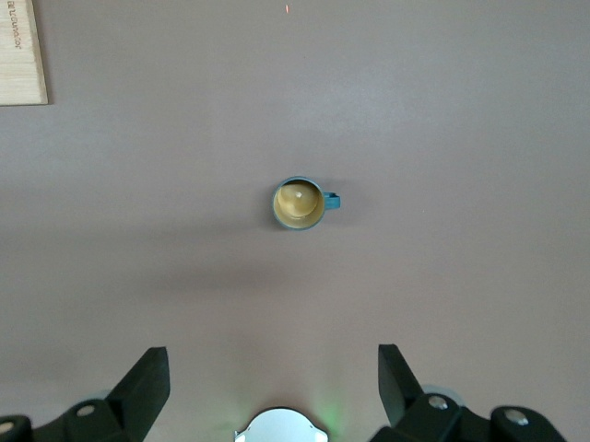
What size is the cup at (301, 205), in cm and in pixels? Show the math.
Real size ~ 9.5 cm
Edges: (276, 190), (322, 217)
Size in the image = sqrt((322 - 276)**2 + (217 - 190)**2) = 53 px
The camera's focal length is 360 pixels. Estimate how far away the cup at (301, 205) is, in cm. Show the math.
Distance from the camera = focal length * real size / size in the image = 360 * 9.5 / 53 = 64.5 cm
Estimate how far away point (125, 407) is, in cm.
11.5
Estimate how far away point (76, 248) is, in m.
0.659
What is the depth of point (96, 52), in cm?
59.2
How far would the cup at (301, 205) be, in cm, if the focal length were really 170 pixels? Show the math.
Distance from the camera = focal length * real size / size in the image = 170 * 9.5 / 53 = 30.5 cm
